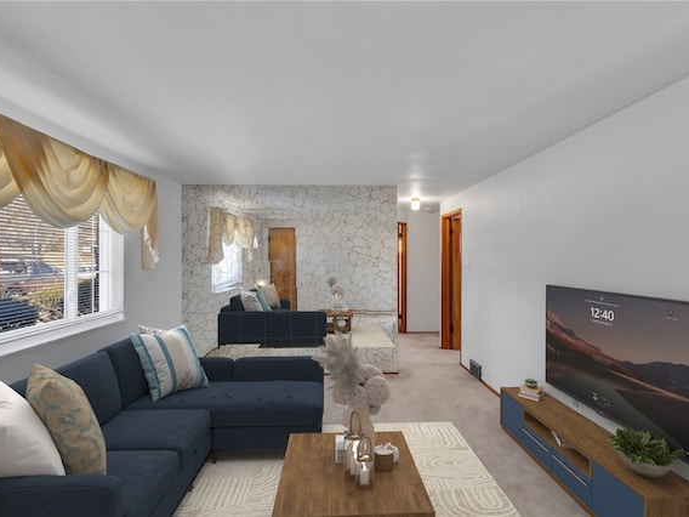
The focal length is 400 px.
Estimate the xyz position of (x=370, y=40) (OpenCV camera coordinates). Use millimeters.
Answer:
(118, -986, 1815)

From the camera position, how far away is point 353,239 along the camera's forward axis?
18.0 ft

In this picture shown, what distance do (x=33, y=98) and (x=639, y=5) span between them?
10.8 ft

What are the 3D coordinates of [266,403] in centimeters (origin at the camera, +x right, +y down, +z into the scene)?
(-59, 109, 301)

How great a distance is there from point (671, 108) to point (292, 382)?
3.23 meters

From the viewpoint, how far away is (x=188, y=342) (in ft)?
11.0

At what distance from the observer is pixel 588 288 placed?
3.01 meters

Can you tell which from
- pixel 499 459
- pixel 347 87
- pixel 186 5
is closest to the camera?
pixel 186 5

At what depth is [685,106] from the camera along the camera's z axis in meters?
2.21

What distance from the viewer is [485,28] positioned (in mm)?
1720

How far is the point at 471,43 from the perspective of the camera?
6.03ft

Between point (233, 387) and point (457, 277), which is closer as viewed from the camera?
point (233, 387)

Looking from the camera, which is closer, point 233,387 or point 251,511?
point 251,511

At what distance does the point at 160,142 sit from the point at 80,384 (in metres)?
2.01

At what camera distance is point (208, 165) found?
4.29m

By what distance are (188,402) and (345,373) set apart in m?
1.63

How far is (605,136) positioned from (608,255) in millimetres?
835

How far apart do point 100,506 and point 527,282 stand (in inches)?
146

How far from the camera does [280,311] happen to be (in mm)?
5304

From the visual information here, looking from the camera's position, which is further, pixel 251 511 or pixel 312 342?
pixel 312 342

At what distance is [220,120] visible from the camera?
2852 mm

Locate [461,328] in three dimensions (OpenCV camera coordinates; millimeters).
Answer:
(1735, 1033, 5956)

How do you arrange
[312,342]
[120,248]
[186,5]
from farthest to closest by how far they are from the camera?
[312,342], [120,248], [186,5]
